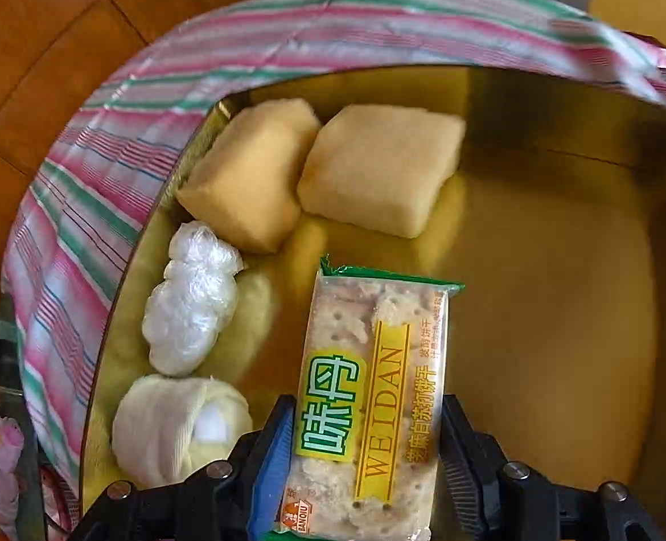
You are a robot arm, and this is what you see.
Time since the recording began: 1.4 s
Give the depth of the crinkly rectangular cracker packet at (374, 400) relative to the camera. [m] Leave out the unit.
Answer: 0.102
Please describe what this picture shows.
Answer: A black two-fingered gripper is positioned around a wrapped packet of crackers in a gold-coloured container, which also holds two pale brown blocks, a bundle of clear plastic and a rolled cream-coloured item.
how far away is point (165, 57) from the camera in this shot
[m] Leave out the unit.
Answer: 0.423
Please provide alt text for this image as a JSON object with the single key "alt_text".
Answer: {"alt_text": "A gripper at a packaged snack inside a shiny container, with several other small items nearby and striped fabric around the rim."}
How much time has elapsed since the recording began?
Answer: The time elapsed since the recording began is 1.4 seconds.
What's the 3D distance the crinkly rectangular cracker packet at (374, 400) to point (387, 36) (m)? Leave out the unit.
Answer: 0.287
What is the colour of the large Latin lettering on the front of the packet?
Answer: Orange-brown
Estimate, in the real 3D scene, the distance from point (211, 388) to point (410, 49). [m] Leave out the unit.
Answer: 0.270
